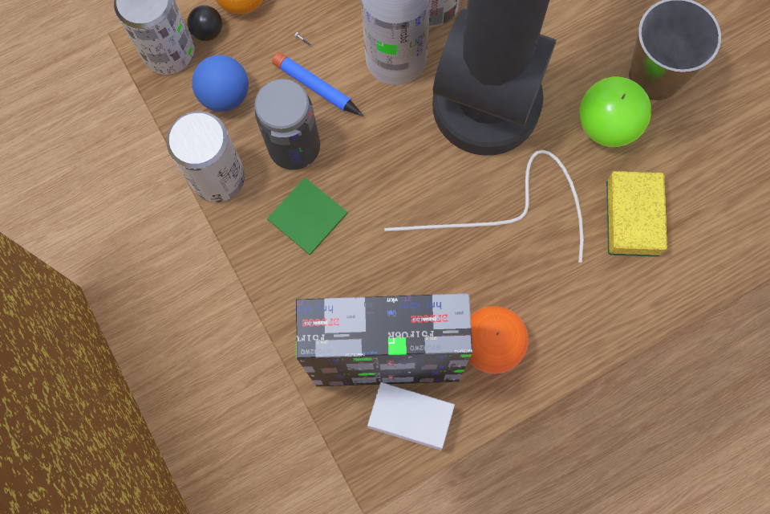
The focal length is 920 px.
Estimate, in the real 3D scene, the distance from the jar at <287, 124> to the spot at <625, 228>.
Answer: 39.6 cm
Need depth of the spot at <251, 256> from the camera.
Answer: 107.6 cm
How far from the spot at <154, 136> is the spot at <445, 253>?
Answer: 106.5 cm
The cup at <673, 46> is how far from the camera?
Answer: 111.0 cm
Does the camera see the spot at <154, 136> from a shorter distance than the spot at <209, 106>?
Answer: no
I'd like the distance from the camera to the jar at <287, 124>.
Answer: 98.3 cm
